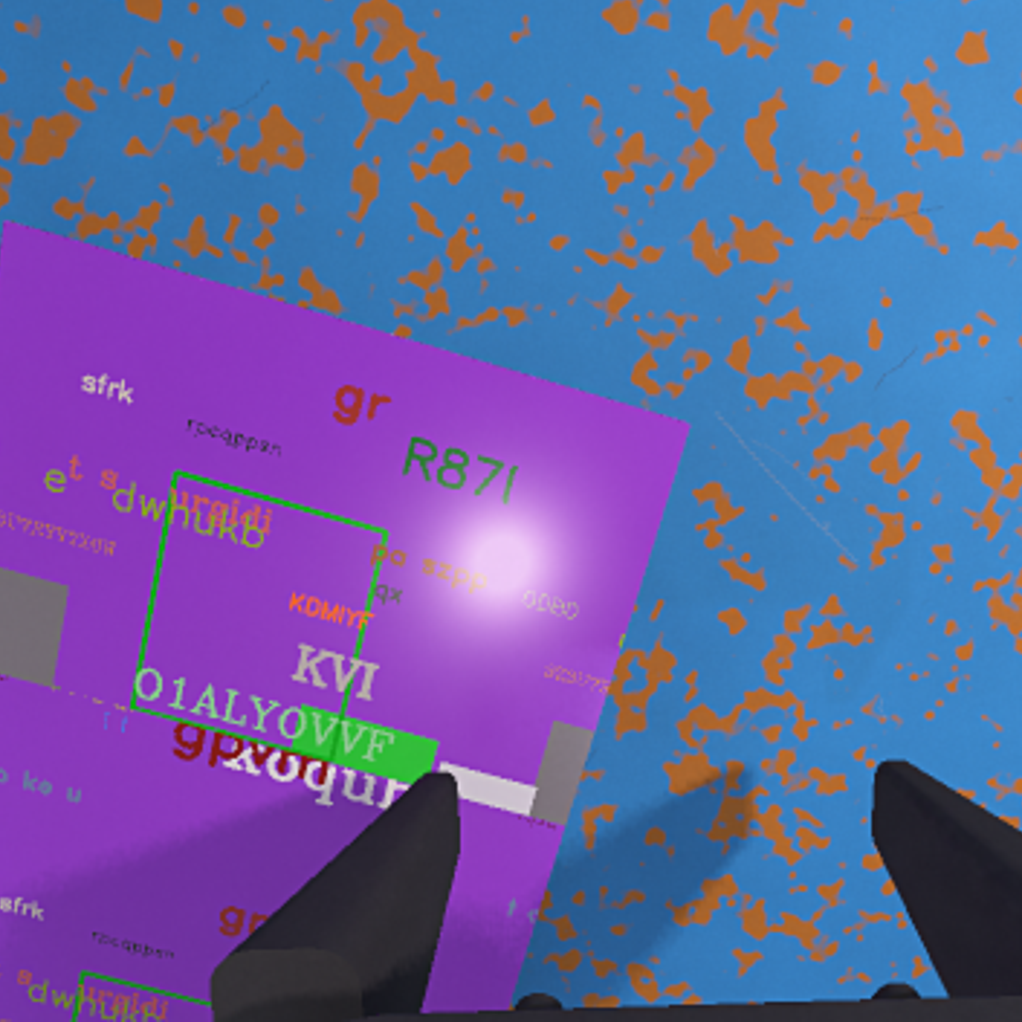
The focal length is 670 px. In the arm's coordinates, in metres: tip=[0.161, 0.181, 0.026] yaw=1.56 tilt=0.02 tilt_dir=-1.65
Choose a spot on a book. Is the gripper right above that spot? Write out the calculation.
Book: at (253, 635)
Where the gripper would land: (657, 731)
Error right in the image ≈ -0.077 m
Error up in the image ≈ 0.026 m
Image right, in the arm's axes = (cos(yaw), sin(yaw)) = (cos(1.56), sin(1.56)) = (0.011, 1.000)
Image up, in the arm's axes = (-sin(yaw), cos(yaw)) = (-1.000, 0.011)
Move = error right × image right + error up × image up = -0.077 × (0.011, 1.000) + 0.026 × (-1.000, 0.011) = (-0.027, -0.077) m
Goal = tip + move = (0.161, 0.181) + (-0.027, -0.077) = (0.134, 0.104) m
Distance to move = √((-0.027)² + (-0.077)²) = 0.082 m
Lined up (within 0.02 m)? 0.082 ≥ 0.02, so no
